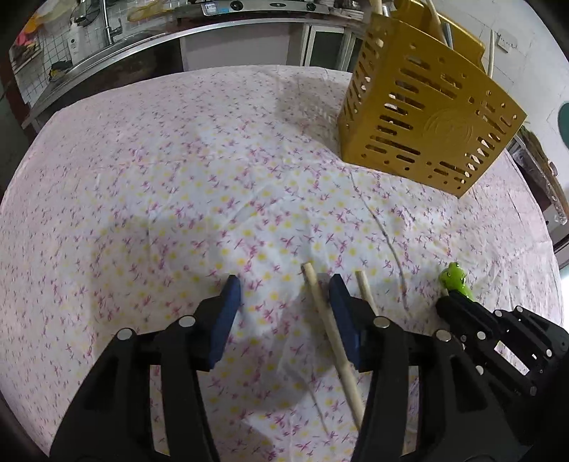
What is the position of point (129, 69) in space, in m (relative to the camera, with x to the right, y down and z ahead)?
(-0.545, -0.556, 0.470)

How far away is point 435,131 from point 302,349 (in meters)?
0.183

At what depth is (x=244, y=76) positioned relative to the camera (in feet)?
0.774

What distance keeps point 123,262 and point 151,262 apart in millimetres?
23

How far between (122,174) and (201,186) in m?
0.078

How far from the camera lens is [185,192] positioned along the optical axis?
5.62 inches

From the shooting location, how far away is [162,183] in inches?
5.66

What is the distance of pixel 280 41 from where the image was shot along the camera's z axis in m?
0.775

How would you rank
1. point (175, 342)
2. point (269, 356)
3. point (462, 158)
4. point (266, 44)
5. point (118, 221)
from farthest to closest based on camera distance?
point (266, 44), point (462, 158), point (118, 221), point (269, 356), point (175, 342)

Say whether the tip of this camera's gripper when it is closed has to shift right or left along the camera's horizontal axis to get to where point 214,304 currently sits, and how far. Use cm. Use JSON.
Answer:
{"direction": "left", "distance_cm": 3.0}

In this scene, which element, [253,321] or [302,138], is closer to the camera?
[253,321]

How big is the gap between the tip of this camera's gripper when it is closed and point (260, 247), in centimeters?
2.6

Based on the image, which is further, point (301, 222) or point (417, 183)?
point (417, 183)

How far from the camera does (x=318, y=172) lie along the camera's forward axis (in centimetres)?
16.6

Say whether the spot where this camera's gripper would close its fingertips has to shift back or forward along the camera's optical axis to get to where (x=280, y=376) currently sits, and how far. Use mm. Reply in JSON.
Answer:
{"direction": "back", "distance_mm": 32}

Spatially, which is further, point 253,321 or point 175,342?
point 253,321

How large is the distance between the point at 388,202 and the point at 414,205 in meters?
0.029

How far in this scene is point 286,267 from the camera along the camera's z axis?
0.128 meters

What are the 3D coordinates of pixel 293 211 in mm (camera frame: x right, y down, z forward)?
(6, -10, 146)

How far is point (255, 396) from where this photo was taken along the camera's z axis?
9.1cm

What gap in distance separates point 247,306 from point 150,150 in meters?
0.153

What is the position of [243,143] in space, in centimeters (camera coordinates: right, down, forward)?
(-3.4, -7.0, 17.2)

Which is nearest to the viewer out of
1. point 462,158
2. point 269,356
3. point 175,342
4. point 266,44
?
point 175,342

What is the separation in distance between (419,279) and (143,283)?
0.604ft

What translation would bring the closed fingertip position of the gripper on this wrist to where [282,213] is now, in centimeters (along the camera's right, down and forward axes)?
(-0.1, -4.4, 1.4)

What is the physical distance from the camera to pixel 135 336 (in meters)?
0.060

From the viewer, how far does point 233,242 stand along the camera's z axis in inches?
5.15
